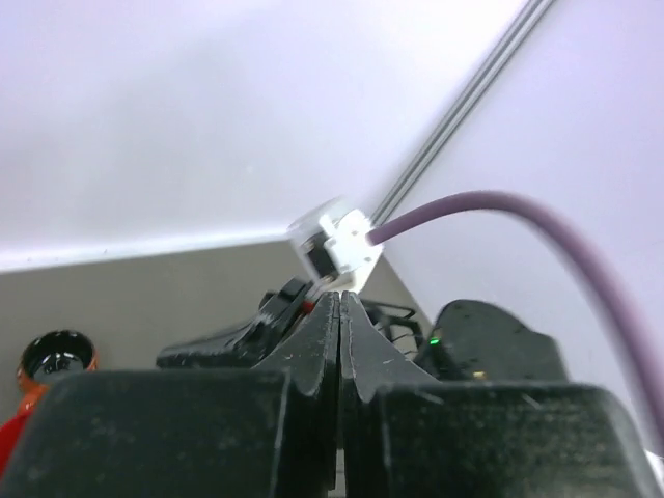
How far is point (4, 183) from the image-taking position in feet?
1.641

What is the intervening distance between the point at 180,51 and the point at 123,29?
0.065m

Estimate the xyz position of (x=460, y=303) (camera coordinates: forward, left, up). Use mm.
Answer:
(201, -61, -27)

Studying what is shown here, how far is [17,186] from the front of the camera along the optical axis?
0.511 metres

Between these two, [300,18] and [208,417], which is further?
[300,18]

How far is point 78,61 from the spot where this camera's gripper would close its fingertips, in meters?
0.464

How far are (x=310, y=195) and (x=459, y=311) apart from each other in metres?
0.685

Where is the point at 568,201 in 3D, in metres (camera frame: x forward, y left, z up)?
(0.734, -0.421, 0.087)

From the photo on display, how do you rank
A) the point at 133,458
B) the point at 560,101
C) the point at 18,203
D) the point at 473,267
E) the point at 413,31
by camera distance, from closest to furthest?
the point at 133,458 < the point at 18,203 < the point at 413,31 < the point at 560,101 < the point at 473,267

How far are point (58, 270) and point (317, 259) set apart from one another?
0.569 m

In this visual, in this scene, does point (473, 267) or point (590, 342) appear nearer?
point (590, 342)

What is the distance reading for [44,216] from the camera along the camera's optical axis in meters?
0.565

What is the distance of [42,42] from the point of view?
1.342ft

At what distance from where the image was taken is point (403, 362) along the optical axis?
0.084 meters

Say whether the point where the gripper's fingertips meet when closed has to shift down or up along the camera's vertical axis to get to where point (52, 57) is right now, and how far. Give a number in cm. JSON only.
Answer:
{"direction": "up", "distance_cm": 22.2}

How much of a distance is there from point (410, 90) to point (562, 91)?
0.892ft

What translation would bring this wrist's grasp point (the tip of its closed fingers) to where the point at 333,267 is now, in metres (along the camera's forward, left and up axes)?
(0.052, 0.003, 0.010)

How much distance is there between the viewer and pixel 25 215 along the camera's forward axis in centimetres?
54.8

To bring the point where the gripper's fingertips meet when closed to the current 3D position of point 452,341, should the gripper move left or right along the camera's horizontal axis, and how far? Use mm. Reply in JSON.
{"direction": "right", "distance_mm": 51}

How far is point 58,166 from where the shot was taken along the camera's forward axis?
1.703 ft

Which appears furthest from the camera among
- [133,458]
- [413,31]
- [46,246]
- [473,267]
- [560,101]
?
[473,267]

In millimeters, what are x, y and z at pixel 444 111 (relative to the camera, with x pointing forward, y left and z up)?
(871, -231, 298)

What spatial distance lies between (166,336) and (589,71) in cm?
82.4

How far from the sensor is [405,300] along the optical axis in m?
0.934

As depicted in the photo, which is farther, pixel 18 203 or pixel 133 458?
pixel 18 203

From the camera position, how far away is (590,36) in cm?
68.3

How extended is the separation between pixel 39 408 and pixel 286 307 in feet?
0.663
